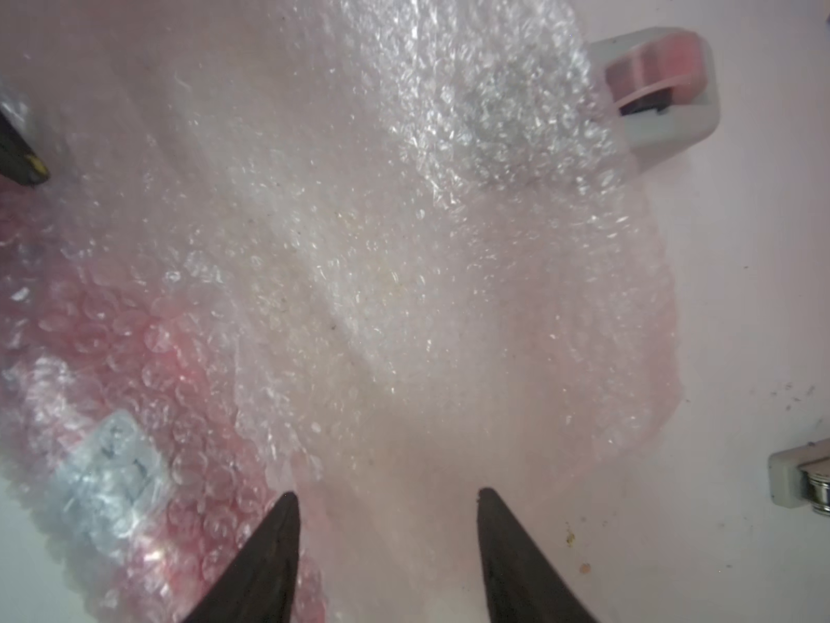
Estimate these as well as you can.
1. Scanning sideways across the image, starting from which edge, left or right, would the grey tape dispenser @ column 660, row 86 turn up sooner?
right
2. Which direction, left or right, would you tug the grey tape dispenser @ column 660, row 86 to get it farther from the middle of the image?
right
